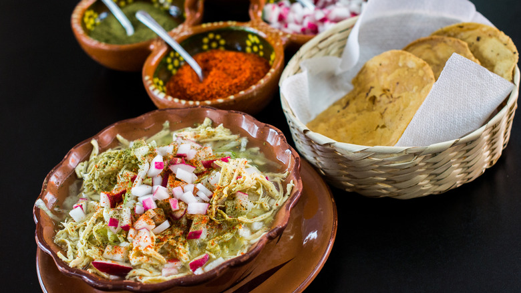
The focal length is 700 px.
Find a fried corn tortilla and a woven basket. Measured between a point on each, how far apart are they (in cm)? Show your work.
Fried corn tortilla: at (378, 101), depth: about 56.8 cm
Woven basket: at (395, 160), depth: about 48.0 cm
Gap across the image: about 4.7 cm
Depth gap = 56.8 - 48.0 = 8.8 cm
Straight-line distance = sqrt(gap across the image^2 + depth gap^2) = sqrt(4.7^2 + 8.8^2) = 10.0 cm
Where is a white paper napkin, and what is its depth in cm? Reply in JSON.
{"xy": [455, 103], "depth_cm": 50.4}
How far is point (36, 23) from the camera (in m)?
0.83
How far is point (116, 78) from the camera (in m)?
0.71
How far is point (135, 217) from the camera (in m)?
0.48
